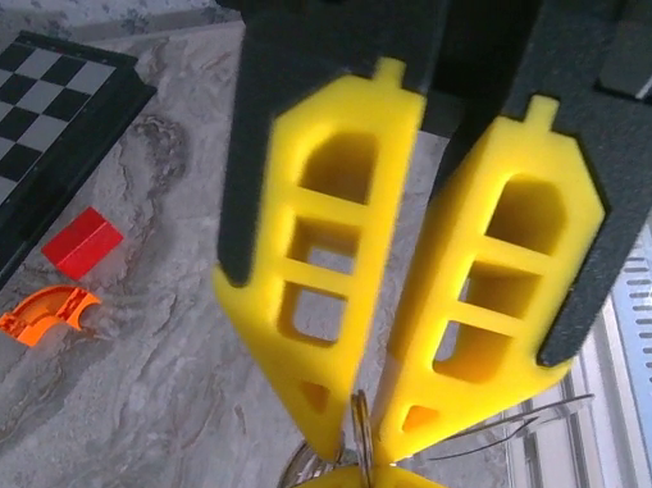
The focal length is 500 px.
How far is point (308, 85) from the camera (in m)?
0.07
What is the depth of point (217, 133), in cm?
51.8
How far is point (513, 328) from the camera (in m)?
0.08
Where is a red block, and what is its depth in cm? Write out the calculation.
Position in the image: (90, 237)
Opposite edges: (57, 266), (107, 220)
Size in pixels = √((107 − 57)² + (266 − 220)²) = 68 px
Actual size ≈ 5.9 cm
Distance from the camera = focal length × actual size / size in pixels = 500 × 5.9 / 68 = 43.4 cm
